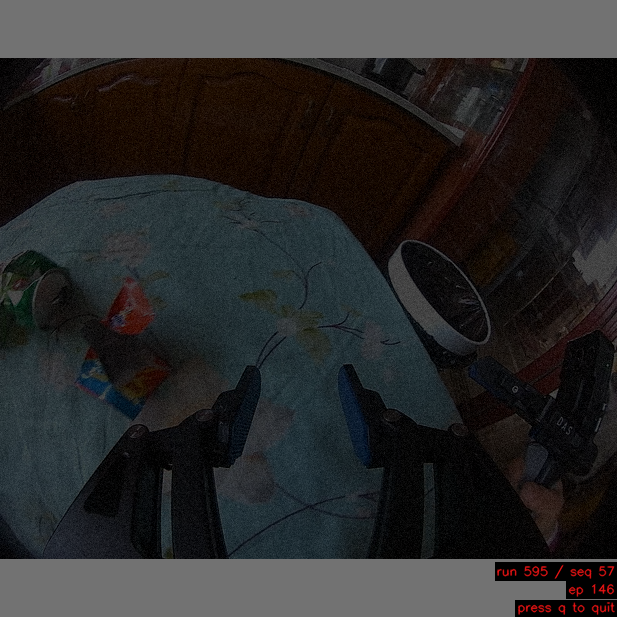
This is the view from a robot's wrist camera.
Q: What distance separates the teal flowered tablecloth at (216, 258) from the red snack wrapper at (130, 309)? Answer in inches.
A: 4.4 inches
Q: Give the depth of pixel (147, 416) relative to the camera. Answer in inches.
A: 4.9 inches
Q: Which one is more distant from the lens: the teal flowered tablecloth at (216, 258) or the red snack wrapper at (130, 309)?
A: the teal flowered tablecloth
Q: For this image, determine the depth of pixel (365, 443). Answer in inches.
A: 2.6 inches
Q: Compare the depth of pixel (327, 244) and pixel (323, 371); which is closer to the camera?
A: pixel (323, 371)
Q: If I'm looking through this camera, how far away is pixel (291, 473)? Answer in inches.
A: 5.2 inches
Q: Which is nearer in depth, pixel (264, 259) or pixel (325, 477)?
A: pixel (325, 477)
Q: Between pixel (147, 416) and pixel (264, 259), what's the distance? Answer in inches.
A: 7.3 inches
